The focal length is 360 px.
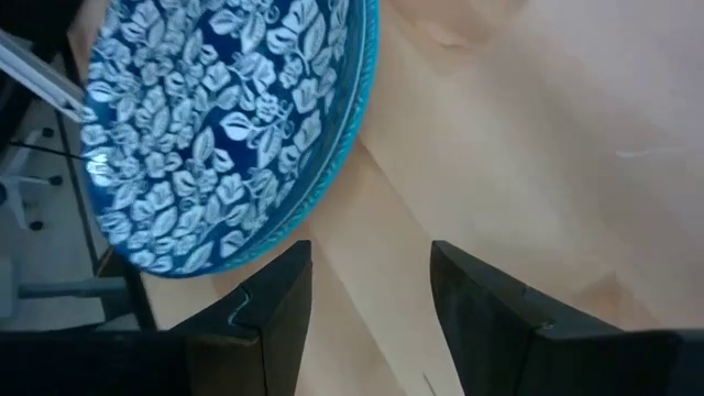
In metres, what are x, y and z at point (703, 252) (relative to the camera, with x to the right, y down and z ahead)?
(0.100, 0.016, 0.100)

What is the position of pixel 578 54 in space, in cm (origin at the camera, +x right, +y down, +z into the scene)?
(7.7, -4.8, 12.0)

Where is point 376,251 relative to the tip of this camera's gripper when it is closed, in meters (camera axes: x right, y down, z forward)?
(0.001, 0.006, 0.045)

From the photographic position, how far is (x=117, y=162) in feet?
0.72

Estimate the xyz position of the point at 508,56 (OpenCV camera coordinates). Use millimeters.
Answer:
(59, -51, 132)

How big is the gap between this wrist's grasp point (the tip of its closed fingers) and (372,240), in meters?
0.05

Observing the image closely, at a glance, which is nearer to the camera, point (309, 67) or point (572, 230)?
point (572, 230)

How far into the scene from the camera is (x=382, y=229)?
15.4 cm

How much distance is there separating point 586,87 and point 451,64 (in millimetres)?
49

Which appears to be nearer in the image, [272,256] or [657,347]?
[657,347]

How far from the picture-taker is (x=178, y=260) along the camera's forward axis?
6.78 inches

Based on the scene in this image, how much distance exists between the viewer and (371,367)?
151 mm

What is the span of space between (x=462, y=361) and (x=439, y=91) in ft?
0.33

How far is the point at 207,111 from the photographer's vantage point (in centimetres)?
18.4

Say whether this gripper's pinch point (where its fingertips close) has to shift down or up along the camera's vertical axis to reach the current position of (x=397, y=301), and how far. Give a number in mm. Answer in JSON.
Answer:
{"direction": "down", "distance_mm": 25}

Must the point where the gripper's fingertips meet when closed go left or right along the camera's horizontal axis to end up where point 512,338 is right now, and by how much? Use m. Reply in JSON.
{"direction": "right", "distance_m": 0.019}

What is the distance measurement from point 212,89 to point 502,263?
158 mm

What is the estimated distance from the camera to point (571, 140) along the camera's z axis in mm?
119

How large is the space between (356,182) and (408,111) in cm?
3.8

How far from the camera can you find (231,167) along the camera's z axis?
0.557ft

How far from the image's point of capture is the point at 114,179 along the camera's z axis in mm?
217

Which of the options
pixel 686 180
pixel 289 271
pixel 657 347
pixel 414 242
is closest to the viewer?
pixel 657 347

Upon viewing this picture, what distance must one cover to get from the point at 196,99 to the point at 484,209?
6.09 inches

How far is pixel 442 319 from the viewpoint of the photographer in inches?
3.80

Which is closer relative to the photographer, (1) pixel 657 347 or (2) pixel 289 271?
(1) pixel 657 347

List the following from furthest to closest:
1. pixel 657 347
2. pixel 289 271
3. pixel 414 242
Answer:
pixel 414 242 → pixel 289 271 → pixel 657 347

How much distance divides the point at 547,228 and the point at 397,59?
9.1cm
